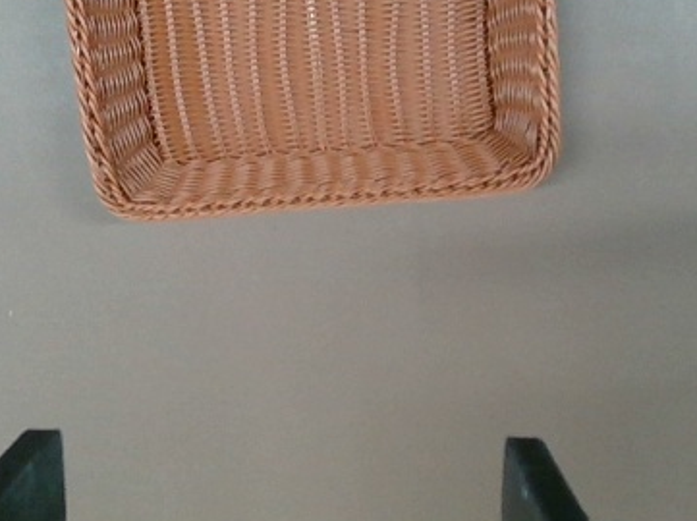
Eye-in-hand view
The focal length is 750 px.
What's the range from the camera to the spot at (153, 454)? ~66.6 cm
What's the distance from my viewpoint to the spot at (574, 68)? ~58.6 cm
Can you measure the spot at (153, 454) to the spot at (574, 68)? ~48.2 cm
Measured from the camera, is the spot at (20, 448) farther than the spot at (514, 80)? no
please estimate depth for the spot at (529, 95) ~54.6 cm
